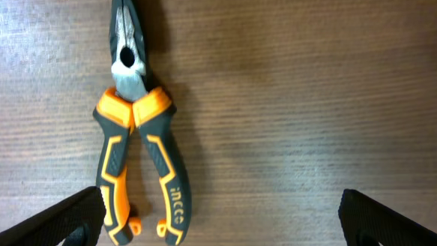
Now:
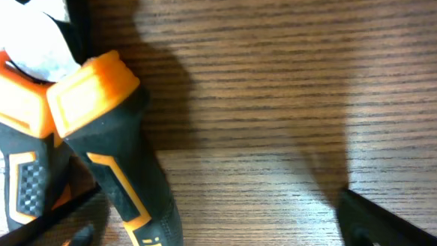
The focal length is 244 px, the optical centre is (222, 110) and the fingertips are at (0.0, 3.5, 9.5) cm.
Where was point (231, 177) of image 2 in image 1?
[220, 159]
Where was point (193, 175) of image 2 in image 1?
[197, 158]
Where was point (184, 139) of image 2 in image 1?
[192, 135]
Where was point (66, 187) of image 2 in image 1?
[126, 163]
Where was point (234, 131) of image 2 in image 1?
[221, 129]
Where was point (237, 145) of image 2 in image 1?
[222, 138]
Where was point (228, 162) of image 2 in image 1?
[218, 149]
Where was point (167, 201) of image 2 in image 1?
[183, 168]
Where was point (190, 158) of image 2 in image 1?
[196, 147]
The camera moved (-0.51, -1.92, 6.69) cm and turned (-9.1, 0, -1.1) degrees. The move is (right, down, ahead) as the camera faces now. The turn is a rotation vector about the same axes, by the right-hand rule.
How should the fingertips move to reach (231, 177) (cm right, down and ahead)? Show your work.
Match in image 1: (220, 159)
Lens distortion: small
Corrected for the turn = (220, 159) rotated by (9.1, 0, 1.1) degrees = (219, 120)
Parallax in y = 120 − 177 = -57 px
Pixels from centre = 120 − 110 = 10 px
Depth = (focal length × move down − pixels from centre × move ahead) / parallax = (244 × (-1.92) − 10 × 6.69) / (-57) = (-468.48 − 66.9) / (-57) = -535.38 / (-57) = 9.4 cm
Right of the camera = (x − centre x) × depth / focal length = (231 − 222) × 9.4 / 244 = 0.3 cm
Down from the camera = (y − centre y) × depth / focal length = (177 − 110) × 9.4 / 244 = 2.6 cm
From the fingertips = (right, down, depth) − fingertips = (0.3, 2.6, 9.4) − (0.0, 3.5, 9.5) = (0.3, -0.9, -0.1) cm
If I closed now, would that point be between the fingertips? yes
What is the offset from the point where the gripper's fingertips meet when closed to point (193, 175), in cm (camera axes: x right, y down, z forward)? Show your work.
Match in image 1: (197, 158)
Lens distortion: small
Corrected for the turn = (197, 158) rotated by (9.1, 0, 1.1) degrees = (197, 118)
Parallax in y = 118 − 175 = -57 px
Pixels from centre = 118 − 110 = 8 px
Depth = (focal length × move down − pixels from centre × move ahead) / parallax = (244 × (-1.92) − 8 × 6.69) / (-57) = (-468.48 − 53.52) / (-57) = -522 / (-57) = 9.2 cm
Right of the camera = (x − centre x) × depth / focal length = (193 − 222) × 9.2 / 244 = -1.1 cm
Down from the camera = (y − centre y) × depth / focal length = (175 − 110) × 9.2 / 244 = 2.5 cm
From the fingertips = (right, down, depth) − fingertips = (-1.1, 2.5, 9.2) − (0.0, 3.5, 9.5) = (-1.1, -1.0, -0.3) cm
If I closed now, would that point be between the fingertips? maybe
